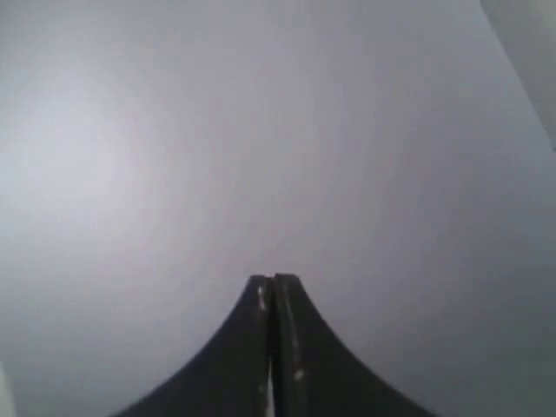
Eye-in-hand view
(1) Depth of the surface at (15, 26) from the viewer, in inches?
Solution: Approx. 14.7 in
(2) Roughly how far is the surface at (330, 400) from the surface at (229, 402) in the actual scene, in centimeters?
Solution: Approx. 1.5 cm
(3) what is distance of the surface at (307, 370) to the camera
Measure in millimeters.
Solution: Approx. 72 mm
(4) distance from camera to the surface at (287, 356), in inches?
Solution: Approx. 3.1 in
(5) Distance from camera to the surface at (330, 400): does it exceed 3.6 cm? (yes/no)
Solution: Yes
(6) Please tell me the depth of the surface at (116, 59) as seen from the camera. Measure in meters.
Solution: Approx. 0.362 m
